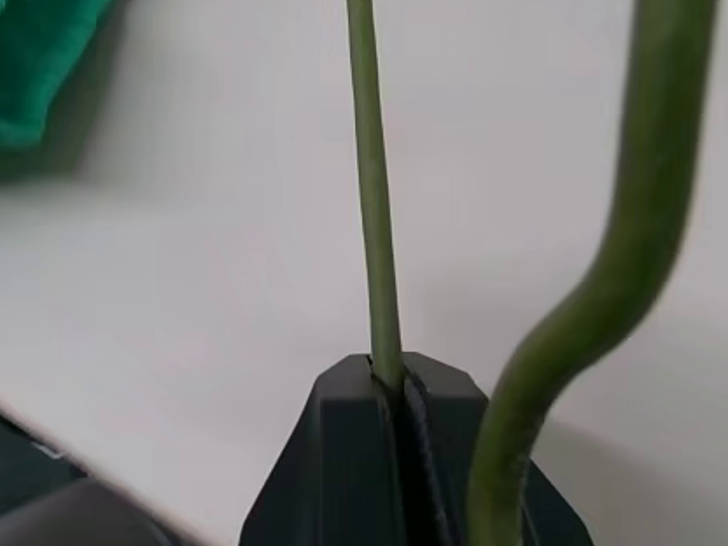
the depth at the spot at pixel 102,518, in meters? 0.316 m
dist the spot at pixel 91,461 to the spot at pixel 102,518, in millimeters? 196 mm
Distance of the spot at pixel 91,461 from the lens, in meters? 0.148 m
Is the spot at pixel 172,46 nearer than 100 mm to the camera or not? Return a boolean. false
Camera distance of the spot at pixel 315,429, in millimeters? 72 mm
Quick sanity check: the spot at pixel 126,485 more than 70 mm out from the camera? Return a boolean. true
